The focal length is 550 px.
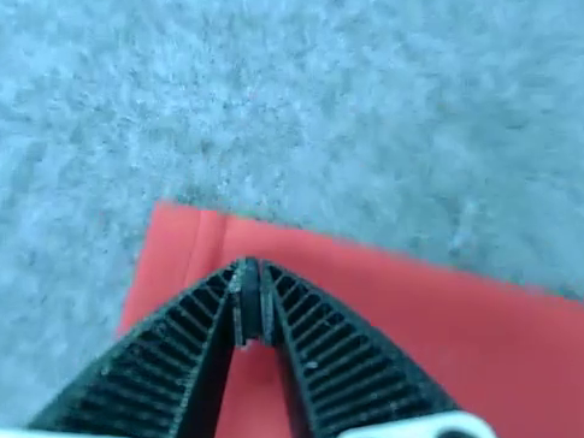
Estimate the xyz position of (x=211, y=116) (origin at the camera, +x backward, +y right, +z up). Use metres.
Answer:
(-0.149, -0.022, 0.028)

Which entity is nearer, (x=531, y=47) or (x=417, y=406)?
(x=417, y=406)

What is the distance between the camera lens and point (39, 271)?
0.137 meters

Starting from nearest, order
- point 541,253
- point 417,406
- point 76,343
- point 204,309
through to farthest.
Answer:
point 417,406, point 204,309, point 76,343, point 541,253

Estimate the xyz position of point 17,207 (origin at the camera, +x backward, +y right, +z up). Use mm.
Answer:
(-137, -69, 3)

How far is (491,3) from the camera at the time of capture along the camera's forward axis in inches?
6.60

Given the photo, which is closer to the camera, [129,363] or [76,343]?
[129,363]

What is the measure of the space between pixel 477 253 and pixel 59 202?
115mm

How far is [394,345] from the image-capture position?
0.316 ft

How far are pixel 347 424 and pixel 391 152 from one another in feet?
0.302

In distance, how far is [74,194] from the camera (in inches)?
5.51

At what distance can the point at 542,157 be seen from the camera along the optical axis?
0.165 m

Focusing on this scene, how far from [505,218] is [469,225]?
0.011m

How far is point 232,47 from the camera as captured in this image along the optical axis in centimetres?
15.1

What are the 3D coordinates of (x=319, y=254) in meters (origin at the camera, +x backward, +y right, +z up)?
(-0.146, 0.007, -0.009)

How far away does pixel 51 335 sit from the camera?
0.450 feet

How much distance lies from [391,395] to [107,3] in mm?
123

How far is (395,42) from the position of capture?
6.32 inches

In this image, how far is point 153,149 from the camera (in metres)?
0.145

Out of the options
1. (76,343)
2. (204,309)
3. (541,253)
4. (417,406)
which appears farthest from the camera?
(541,253)

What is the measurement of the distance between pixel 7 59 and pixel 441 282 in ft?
0.419

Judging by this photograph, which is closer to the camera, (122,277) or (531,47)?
(122,277)

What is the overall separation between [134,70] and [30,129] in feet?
0.101
